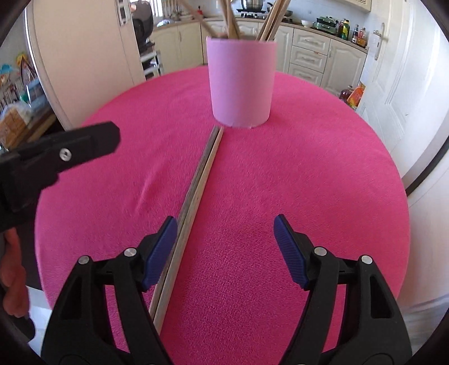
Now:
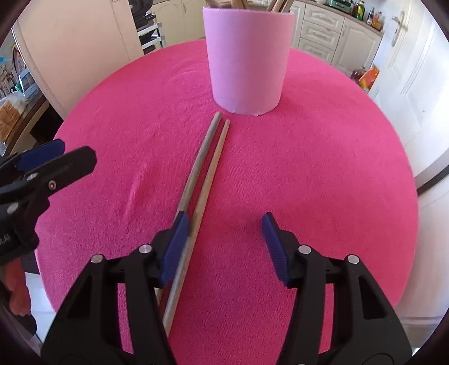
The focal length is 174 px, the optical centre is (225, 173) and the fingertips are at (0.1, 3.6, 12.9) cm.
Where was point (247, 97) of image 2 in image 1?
[242, 113]
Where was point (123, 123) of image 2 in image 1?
[133, 135]
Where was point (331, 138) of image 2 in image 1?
[315, 142]
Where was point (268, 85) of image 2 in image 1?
[259, 103]
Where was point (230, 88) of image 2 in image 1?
[228, 106]
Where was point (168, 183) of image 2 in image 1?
[177, 181]
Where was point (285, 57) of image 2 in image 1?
[272, 79]
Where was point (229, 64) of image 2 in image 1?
[227, 86]
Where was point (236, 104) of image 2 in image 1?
[233, 119]
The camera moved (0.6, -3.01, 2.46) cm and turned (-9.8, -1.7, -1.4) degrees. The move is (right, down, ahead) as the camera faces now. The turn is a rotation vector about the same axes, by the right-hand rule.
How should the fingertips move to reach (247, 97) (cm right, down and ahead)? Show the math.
Match in image 1: (242, 113)
Lens distortion: too large to triangulate
Depth by eye ≈ 14.9 cm
Right of the camera ≈ 2.0 cm
Down from the camera ≈ -7.0 cm
From the fingertips = (right, down, depth) − fingertips = (2.0, -7.0, 14.9) − (0.1, 3.6, 12.9) = (1.9, -10.6, 2.0) cm
Between the fingers? no
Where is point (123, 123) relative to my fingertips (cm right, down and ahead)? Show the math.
Match in image 1: (133, 135)
Lens distortion: too large to triangulate
Depth by eye ≈ 17.8 cm
Right of the camera ≈ -12.5 cm
Down from the camera ≈ -6.0 cm
From the fingertips = (right, down, depth) − fingertips = (-12.5, -6.0, 17.8) − (0.1, 3.6, 12.9) = (-12.6, -9.6, 4.9) cm
Between the fingers? no
